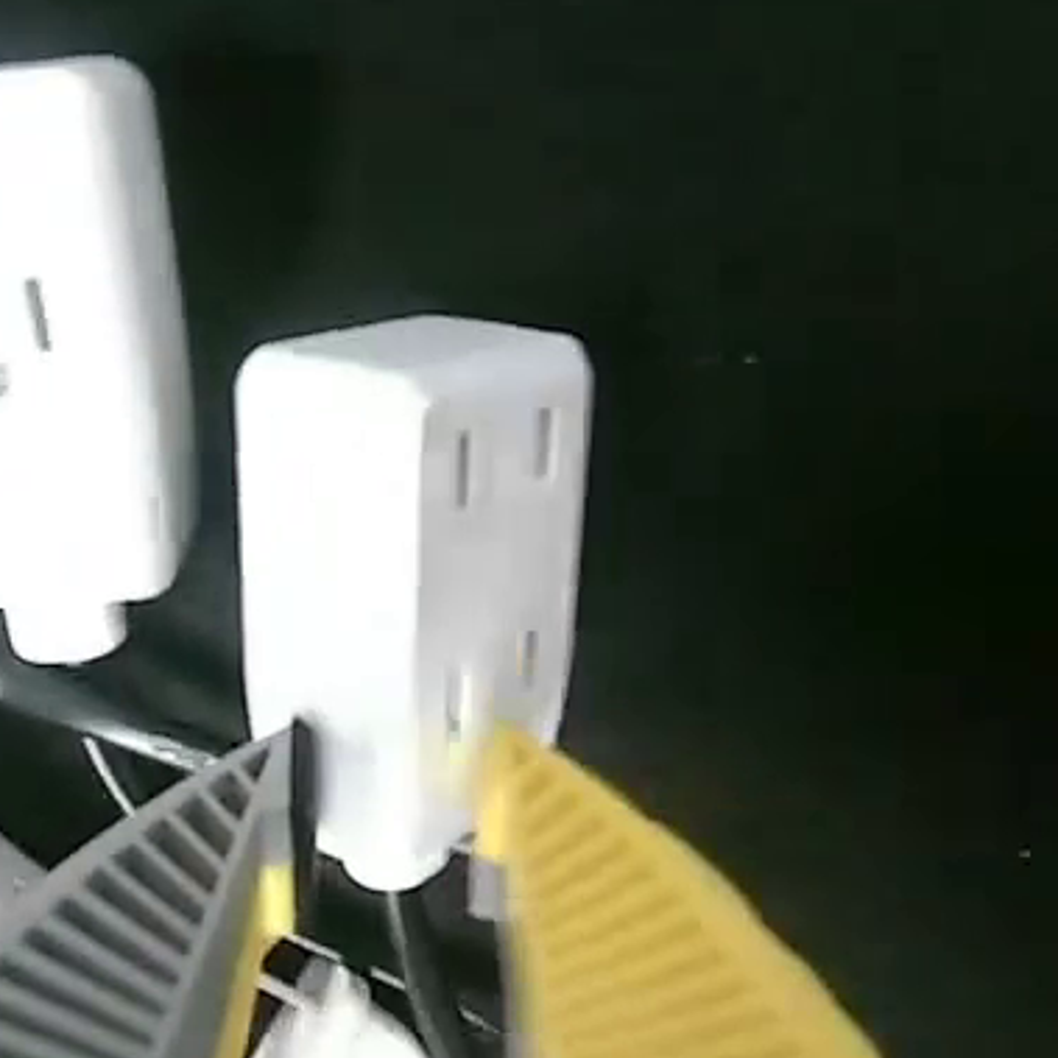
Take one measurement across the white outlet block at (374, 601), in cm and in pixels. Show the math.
Physical span ≈ 3.1 cm
Endpoints: (240, 593), (574, 614)
Span in the image = √((574 − 240)² + (614 − 593)²) = 335 px
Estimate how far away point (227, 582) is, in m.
0.13
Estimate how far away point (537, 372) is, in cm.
10.3
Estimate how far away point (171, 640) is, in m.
0.13
